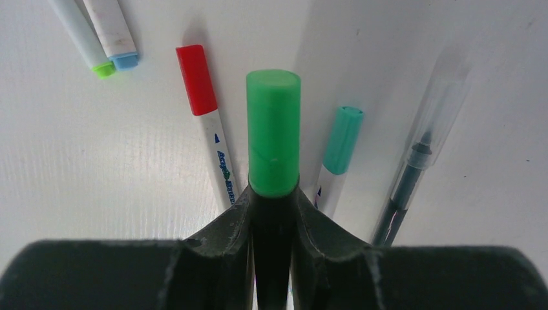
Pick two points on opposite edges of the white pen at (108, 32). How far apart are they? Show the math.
Real size ≈ 1.3 cm
Edges: (98, 37), (126, 26)
Apparent size = sqrt((126 - 98)^2 + (37 - 26)^2) = 30 px
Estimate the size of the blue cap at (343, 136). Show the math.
Real size ≈ 3.2 cm
Edges: (333, 173), (352, 107)
Apparent size = sqrt((352 - 333)^2 + (173 - 107)^2) = 69 px
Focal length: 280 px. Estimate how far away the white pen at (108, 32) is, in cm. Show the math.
Depth = focal length * real size / apparent size = 280 * 1.3 / 30 = 12.1 cm
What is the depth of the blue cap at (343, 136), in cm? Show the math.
Depth = focal length * real size / apparent size = 280 * 3.2 / 69 = 13.0 cm
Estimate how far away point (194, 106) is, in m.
0.128
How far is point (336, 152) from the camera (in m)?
0.131
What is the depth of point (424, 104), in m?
0.122
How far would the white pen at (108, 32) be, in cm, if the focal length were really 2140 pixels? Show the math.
Depth = focal length * real size / apparent size = 2140 * 1.3 / 30 = 92.7 cm
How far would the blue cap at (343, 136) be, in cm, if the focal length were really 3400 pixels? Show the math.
Depth = focal length * real size / apparent size = 3400 * 3.2 / 69 = 157.7 cm
